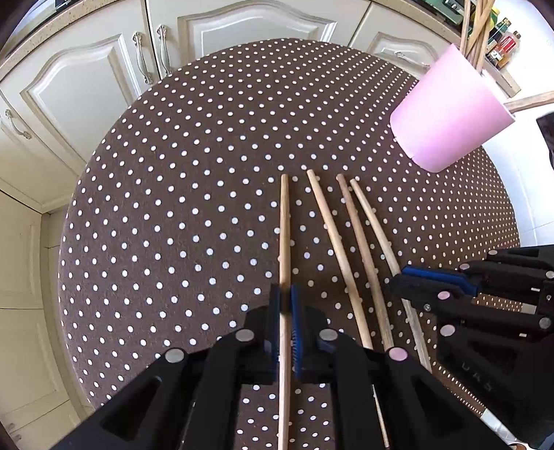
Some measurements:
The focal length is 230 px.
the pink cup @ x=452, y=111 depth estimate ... 0.11 metres
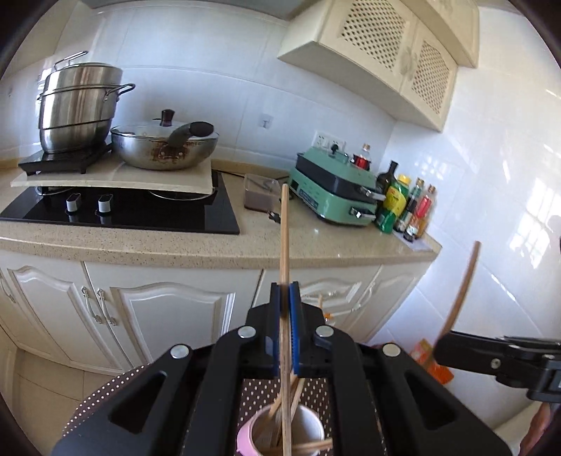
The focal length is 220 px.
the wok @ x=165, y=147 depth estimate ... 0.37 metres
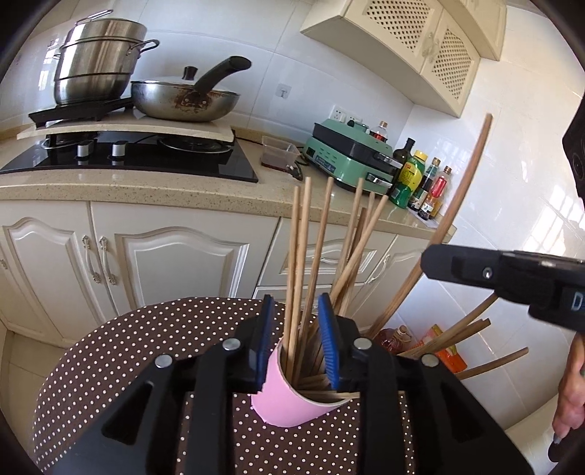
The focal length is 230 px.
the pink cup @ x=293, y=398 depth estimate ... 0.13 metres
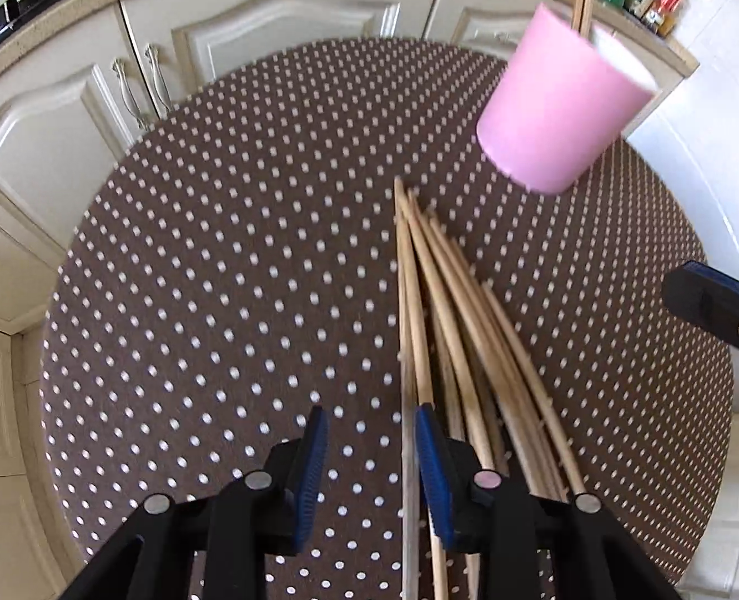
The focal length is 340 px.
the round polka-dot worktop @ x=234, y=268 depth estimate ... 0.15 metres
